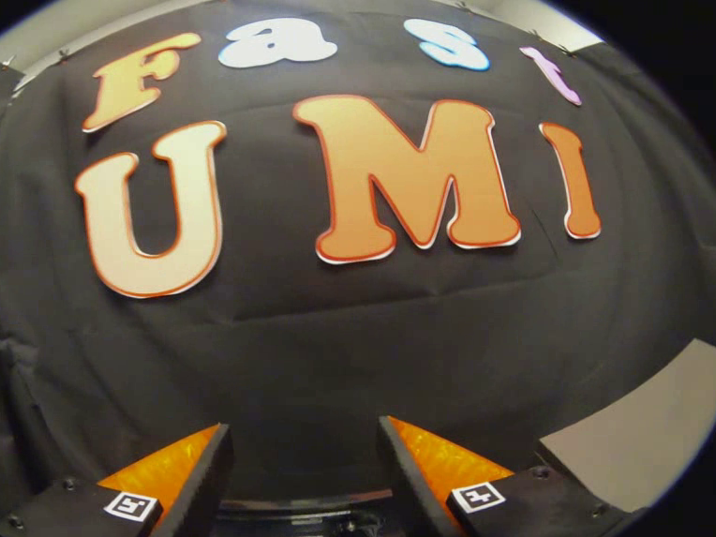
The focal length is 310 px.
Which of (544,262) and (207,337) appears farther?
(544,262)

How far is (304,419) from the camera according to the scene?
1.673 feet

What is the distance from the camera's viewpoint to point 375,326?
0.511m

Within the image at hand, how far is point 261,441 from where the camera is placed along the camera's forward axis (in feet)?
1.654

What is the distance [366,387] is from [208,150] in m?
0.564

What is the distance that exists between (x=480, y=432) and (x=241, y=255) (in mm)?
652

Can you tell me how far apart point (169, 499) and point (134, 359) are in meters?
0.575

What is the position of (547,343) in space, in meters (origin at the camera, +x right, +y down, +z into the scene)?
(0.426, 0.166, 0.563)

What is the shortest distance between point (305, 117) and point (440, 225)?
312 mm

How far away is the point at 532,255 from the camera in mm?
543

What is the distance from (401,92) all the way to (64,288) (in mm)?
838

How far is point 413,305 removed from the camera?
0.516 metres

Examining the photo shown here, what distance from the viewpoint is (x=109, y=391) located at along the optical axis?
1.510 feet

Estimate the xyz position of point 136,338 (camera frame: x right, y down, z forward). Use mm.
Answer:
(-423, 146, 464)

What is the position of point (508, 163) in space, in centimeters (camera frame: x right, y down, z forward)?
(30.6, -24.4, 52.6)

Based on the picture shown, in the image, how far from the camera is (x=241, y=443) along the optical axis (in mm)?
501

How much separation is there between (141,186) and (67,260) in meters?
0.260

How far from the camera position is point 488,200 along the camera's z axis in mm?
517

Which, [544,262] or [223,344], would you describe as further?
[544,262]

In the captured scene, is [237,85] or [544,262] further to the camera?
[544,262]

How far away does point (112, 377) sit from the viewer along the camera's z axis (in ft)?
1.508
